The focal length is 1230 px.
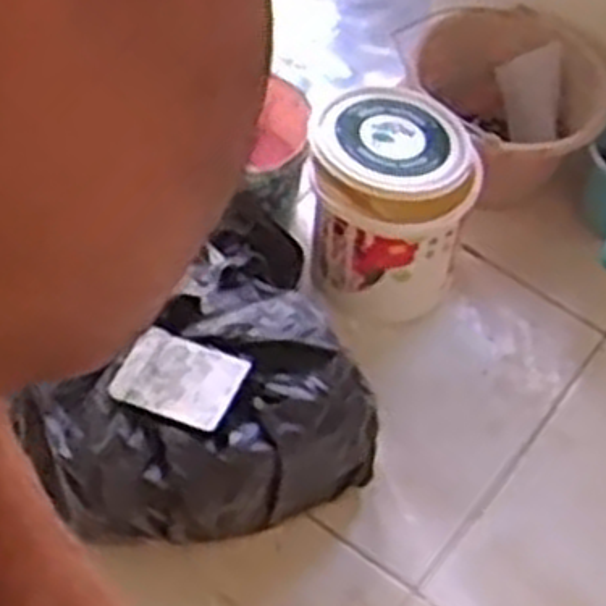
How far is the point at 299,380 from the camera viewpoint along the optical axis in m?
1.14

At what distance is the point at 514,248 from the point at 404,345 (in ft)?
0.67

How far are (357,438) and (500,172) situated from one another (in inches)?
17.88

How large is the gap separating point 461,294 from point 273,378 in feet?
1.30

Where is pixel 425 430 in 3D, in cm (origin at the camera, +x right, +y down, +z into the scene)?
(13.5, 14.0, 134.7)

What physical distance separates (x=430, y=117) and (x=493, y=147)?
0.09 m

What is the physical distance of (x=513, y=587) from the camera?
1.26m

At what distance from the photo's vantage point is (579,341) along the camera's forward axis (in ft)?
4.69

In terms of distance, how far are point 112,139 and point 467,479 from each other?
1211 mm

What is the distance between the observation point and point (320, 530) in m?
1.29

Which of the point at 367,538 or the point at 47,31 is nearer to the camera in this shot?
the point at 47,31

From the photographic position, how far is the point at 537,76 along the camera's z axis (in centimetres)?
150.0

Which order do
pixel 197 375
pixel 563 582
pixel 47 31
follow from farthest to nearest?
pixel 563 582 > pixel 197 375 > pixel 47 31

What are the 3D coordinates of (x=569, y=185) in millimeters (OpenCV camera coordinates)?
(328, -145, 1491)

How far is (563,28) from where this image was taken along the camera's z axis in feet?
4.98

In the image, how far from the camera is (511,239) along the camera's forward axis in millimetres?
1496

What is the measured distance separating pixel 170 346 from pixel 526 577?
0.45 m

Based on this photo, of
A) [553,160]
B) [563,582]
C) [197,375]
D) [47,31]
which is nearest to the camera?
[47,31]

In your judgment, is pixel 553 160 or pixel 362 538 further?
pixel 553 160

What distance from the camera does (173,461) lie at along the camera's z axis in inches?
42.67

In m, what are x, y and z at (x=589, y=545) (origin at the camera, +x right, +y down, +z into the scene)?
(0.302, 0.256, 1.292)

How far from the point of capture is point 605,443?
136.0 cm

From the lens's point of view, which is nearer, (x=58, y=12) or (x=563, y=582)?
(x=58, y=12)
